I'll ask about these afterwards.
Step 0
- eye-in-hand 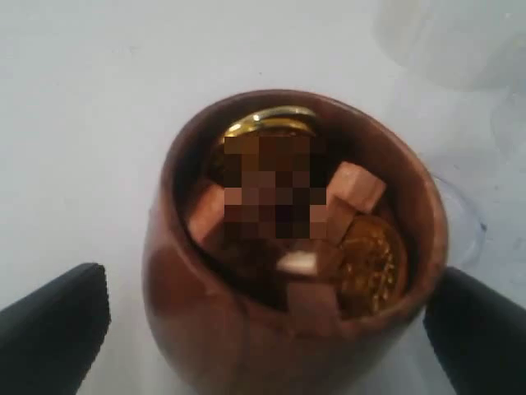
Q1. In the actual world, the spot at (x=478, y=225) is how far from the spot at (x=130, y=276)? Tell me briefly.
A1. About 15.4 centimeters apart.

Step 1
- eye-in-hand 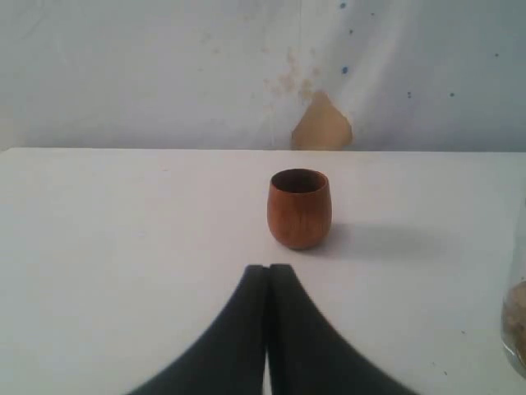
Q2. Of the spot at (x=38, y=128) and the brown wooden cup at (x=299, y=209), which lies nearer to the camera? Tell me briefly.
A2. The brown wooden cup at (x=299, y=209) is nearer.

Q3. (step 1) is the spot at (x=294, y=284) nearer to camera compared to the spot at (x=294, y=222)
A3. yep

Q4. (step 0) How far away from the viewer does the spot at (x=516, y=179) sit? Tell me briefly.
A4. 21.5 centimeters or so.

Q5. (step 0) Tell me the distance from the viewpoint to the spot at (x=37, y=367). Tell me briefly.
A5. 8.6 centimeters, roughly.

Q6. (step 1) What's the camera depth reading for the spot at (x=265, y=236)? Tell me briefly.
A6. I'd say 48.9 centimeters.

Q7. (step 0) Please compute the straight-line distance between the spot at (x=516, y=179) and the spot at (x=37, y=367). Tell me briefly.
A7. About 22.6 centimeters apart.

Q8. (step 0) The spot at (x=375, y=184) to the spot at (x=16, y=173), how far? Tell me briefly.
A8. Around 13.3 centimeters, point to point.

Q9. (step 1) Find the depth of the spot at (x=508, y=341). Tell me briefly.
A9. Estimated at 32.8 centimeters.

